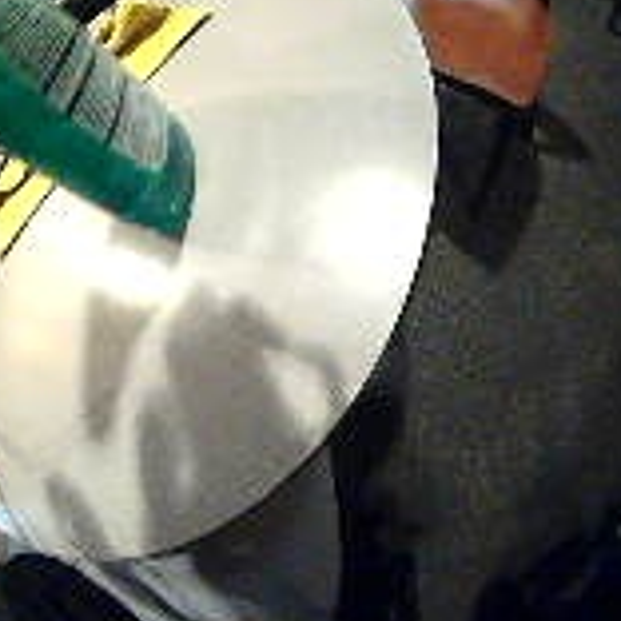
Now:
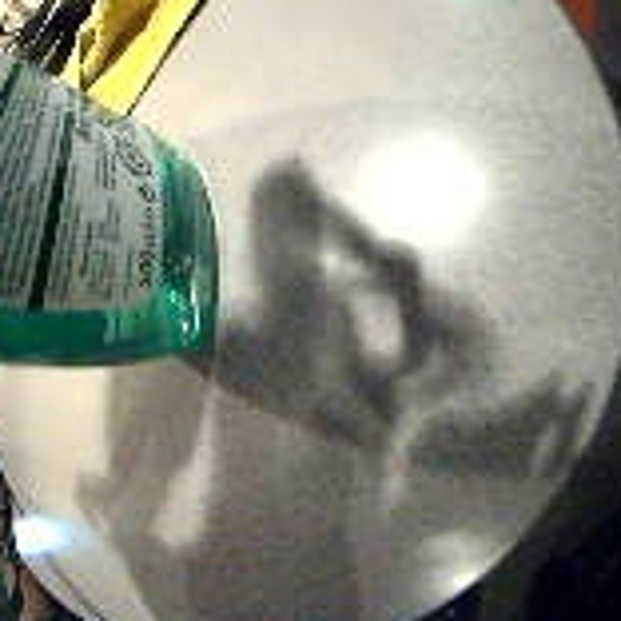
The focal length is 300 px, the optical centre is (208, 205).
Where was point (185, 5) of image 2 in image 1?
[189, 21]
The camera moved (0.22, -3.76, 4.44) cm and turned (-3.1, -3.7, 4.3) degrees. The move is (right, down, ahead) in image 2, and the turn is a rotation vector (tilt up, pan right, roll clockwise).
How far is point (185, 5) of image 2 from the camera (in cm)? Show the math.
Same point in image 1: (189, 21)
Lens distortion: too large to triangulate
Estimated depth ≈ 18.8 cm
